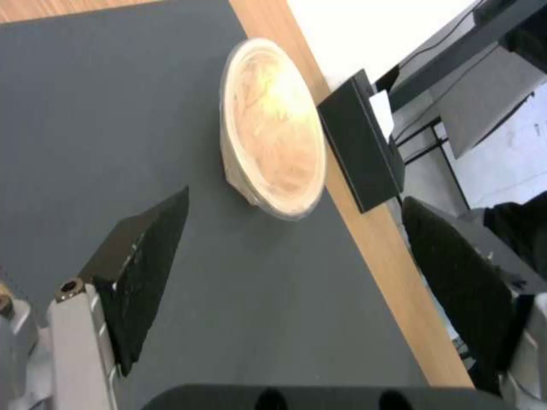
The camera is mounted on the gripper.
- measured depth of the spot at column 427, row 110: 258.6 cm.
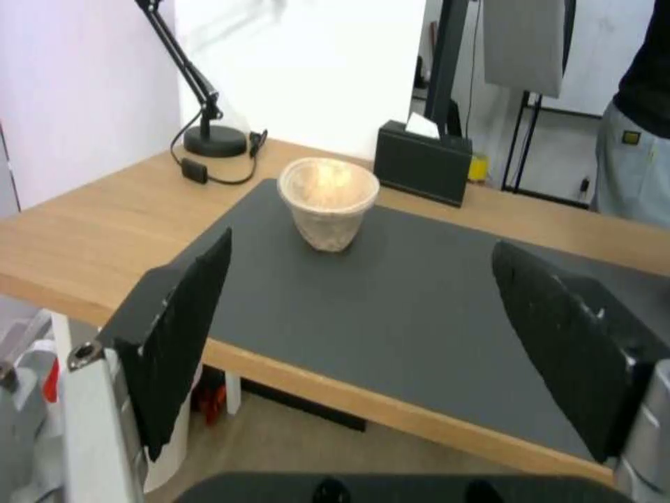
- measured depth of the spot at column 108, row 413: 6.4 cm.
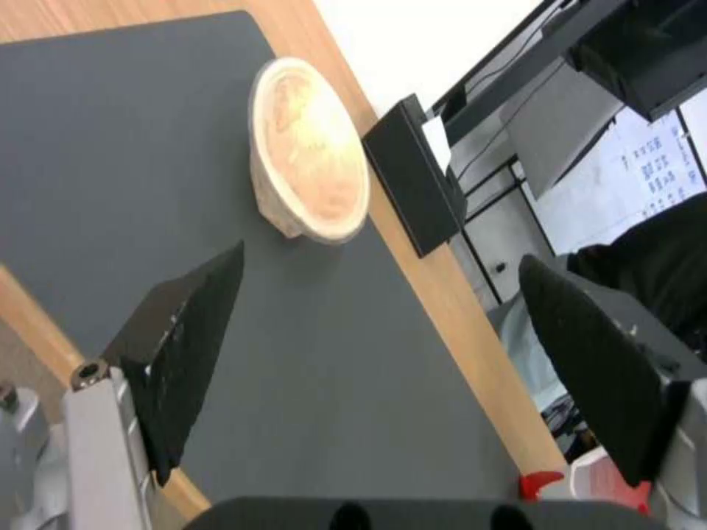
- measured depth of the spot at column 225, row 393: 27.3 cm.
